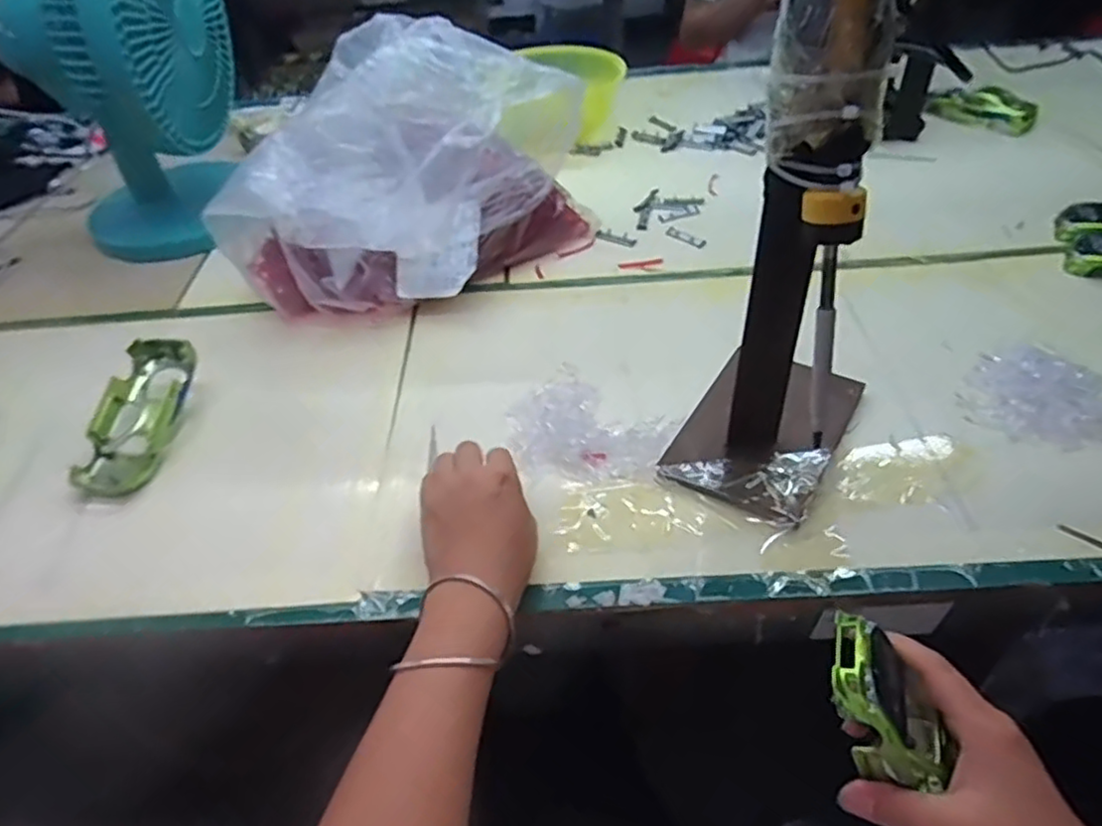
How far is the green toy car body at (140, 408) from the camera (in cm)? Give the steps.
Endpoints: (175, 339), (99, 497)
Actual size ≈ 13.6 cm
Apparent size = sqrt((175 - 99)^2 + (497 - 339)^2) = 175 px
Focal length ≈ 690 px
Distance from the camera = focal length * actual size / apparent size = 690 * 13.6 / 175 = 53.6 cm
